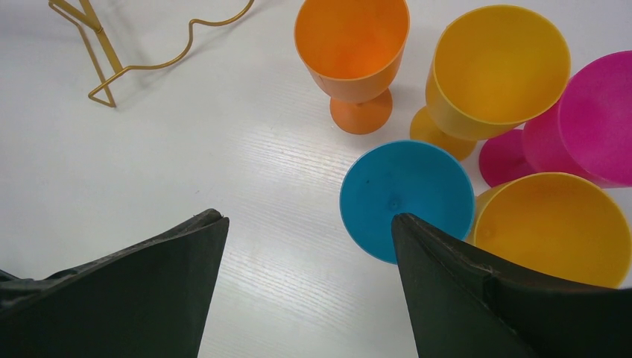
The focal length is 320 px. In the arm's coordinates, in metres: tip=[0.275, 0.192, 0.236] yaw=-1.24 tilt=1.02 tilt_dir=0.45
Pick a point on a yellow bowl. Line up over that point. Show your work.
Yellow bowl: at (551, 224)
Where the gripper would land: (348, 218)
Error right in the picture ≈ 0.152 m
Error up in the picture ≈ -0.004 m
Picture right, in the arm's axes = (cos(yaw), sin(yaw)) = (cos(-1.24), sin(-1.24)) = (0.325, -0.946)
Picture up, in the arm's axes = (-sin(yaw), cos(yaw)) = (0.946, 0.325)
Move = error right · picture right + error up · picture up = 0.152 · (0.325, -0.946) + (-0.004) · (0.946, 0.325) = (0.046, -0.145) m
New position = tip + move = (0.275, 0.192) + (0.046, -0.145) = (0.321, 0.047) m
Distance to move = √(0.046² + (-0.145)²) = 0.152 m
Lined up before moving (within 0.02 m)? 0.152 ≥ 0.02, so no
